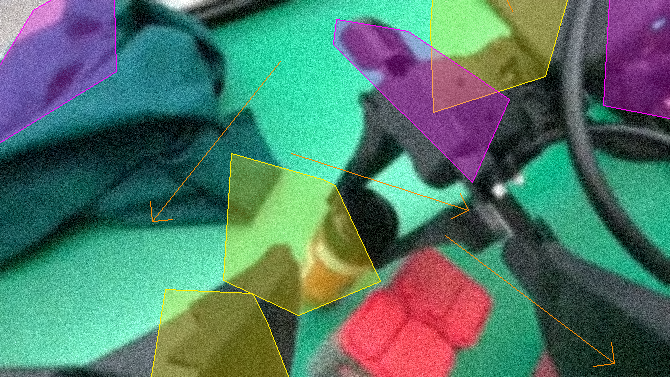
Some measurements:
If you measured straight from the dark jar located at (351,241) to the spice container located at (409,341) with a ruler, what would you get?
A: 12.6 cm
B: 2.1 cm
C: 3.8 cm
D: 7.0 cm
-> D
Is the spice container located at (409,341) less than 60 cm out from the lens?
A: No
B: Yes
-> B
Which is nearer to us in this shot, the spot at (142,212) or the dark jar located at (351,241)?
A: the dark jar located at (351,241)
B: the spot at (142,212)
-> A
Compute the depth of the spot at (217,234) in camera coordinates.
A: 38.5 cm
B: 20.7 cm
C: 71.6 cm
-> A
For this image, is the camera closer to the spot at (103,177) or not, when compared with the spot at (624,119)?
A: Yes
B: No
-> A
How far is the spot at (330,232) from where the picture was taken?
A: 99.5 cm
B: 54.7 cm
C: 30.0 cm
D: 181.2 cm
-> C
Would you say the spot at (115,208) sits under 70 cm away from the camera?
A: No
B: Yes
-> B
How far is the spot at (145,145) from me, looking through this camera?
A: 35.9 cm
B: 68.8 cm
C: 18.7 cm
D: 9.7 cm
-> A
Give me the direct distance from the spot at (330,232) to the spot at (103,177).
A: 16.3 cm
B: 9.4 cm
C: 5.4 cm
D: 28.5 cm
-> A
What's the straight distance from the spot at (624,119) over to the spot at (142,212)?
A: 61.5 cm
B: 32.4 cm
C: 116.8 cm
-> A
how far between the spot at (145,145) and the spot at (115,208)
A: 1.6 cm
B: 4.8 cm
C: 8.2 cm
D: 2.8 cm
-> B
